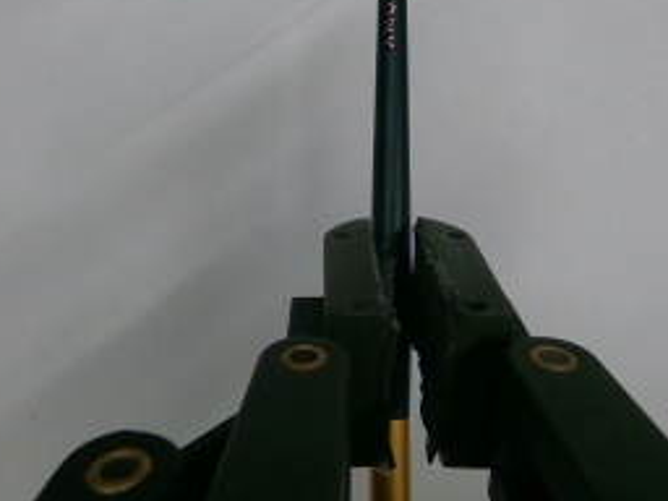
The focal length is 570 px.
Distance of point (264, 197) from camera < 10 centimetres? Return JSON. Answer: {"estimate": false}
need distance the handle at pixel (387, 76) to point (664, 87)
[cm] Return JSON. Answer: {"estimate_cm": 13}
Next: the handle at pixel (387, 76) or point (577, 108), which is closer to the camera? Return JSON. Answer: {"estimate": "handle at pixel (387, 76)"}
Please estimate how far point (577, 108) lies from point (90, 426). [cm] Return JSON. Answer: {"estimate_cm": 17}
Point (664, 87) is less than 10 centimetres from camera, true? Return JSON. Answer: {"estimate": false}
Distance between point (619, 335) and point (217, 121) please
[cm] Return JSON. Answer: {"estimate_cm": 14}
